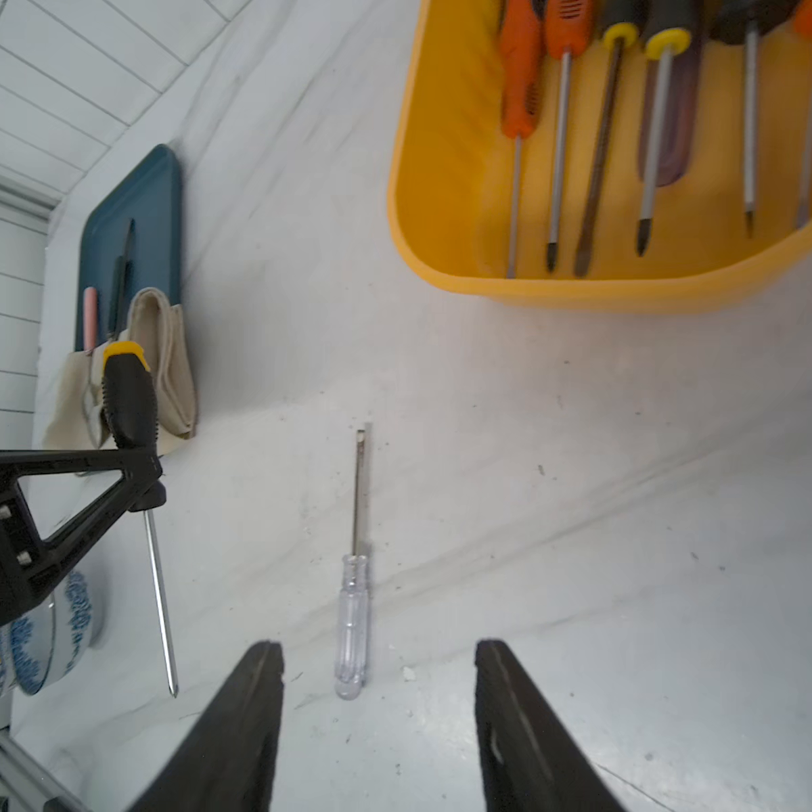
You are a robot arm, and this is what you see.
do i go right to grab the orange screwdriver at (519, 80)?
Yep.
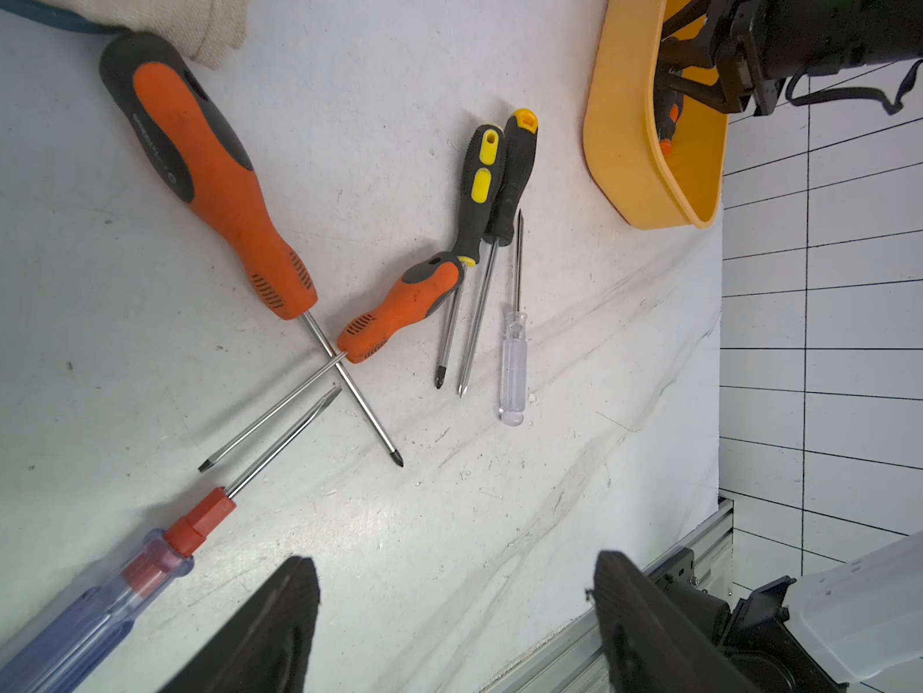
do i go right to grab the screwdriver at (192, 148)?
Nope.
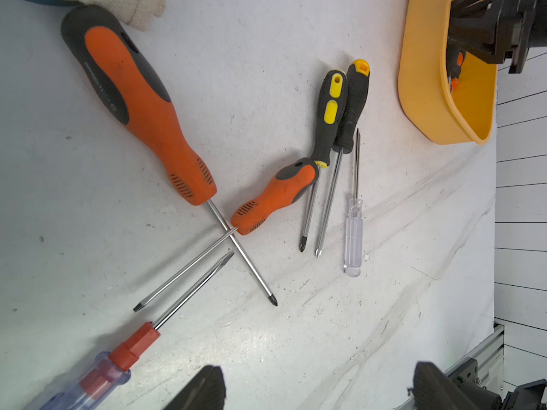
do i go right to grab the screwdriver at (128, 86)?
Nope.
